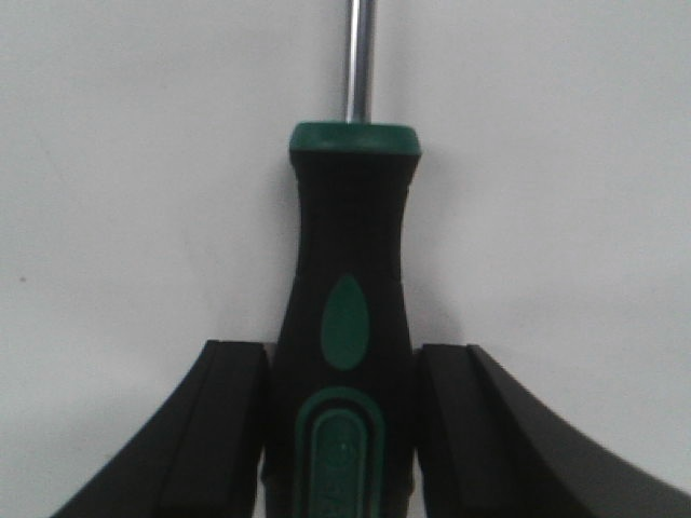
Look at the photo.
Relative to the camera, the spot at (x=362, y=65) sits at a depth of 11.2 centimetres.
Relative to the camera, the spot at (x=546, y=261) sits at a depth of 12.3 centimetres.
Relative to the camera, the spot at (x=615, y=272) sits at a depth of 12.5 centimetres.
